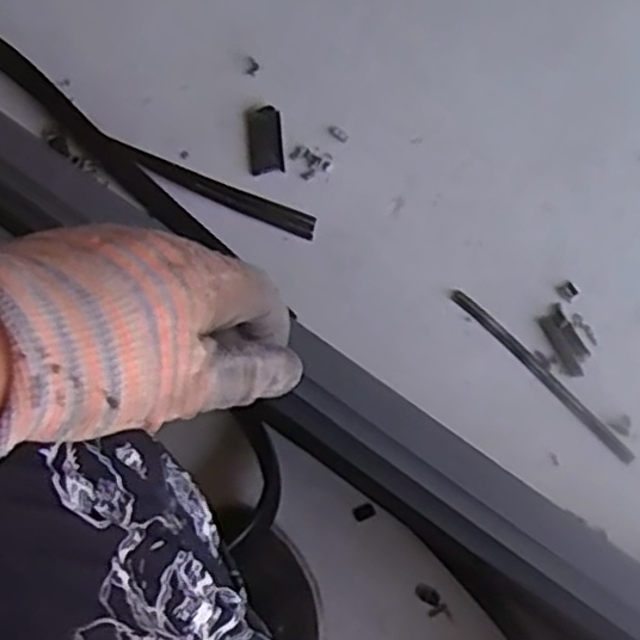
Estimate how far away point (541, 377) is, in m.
0.718
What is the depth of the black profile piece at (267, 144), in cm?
76.3
